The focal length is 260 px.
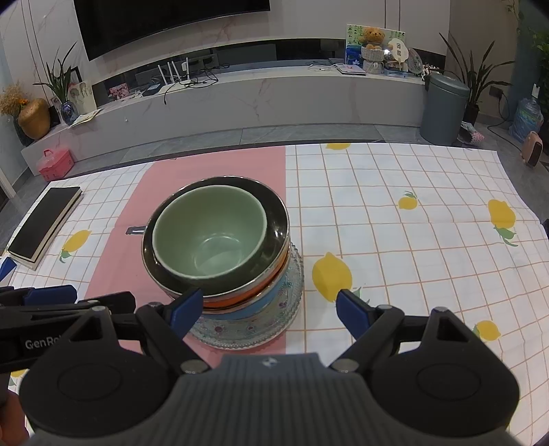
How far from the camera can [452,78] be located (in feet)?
3.257

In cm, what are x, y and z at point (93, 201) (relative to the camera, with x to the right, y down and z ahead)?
(-38.6, -6.3, 45.9)

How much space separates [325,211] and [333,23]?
147.2cm

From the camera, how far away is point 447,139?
3.871 ft

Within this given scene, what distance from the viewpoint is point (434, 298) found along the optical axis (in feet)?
0.863

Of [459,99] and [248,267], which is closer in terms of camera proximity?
[248,267]

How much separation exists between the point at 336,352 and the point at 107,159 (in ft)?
5.991

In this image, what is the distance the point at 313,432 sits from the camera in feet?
0.117

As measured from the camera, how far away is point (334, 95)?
1.286 meters

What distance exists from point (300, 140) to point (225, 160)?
0.921 m

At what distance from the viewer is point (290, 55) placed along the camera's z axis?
54.46 inches

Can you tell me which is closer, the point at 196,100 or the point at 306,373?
the point at 306,373

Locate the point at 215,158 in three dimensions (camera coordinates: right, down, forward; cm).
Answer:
(-11.3, -14.8, 50.2)

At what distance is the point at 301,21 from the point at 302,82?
1.459 feet

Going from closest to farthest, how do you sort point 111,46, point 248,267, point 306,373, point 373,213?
point 306,373
point 248,267
point 373,213
point 111,46

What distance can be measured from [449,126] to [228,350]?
1.550 meters

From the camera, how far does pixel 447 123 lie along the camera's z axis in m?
1.106

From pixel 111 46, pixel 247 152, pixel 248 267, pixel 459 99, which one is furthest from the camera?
pixel 111 46

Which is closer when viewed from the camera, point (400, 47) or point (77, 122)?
point (400, 47)

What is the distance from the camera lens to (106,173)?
0.535 m

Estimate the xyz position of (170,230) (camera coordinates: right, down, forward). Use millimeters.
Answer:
(-93, 0, 224)

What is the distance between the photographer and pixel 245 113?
1385 mm

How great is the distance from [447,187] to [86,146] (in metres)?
2.076
